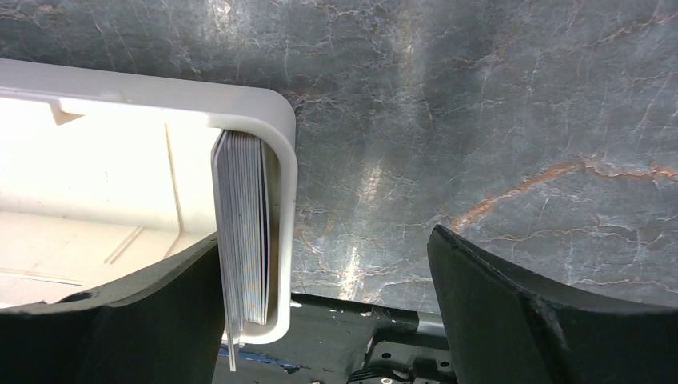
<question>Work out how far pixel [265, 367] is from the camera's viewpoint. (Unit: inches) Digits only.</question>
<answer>10.0</answer>
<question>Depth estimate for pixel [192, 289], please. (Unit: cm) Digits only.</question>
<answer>10.1</answer>
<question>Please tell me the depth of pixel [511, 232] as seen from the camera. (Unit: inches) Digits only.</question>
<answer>7.3</answer>
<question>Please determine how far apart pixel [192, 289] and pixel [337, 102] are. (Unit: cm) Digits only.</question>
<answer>9.8</answer>
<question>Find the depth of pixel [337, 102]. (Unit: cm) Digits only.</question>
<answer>15.6</answer>
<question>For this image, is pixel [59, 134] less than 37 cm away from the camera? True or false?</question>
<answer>True</answer>
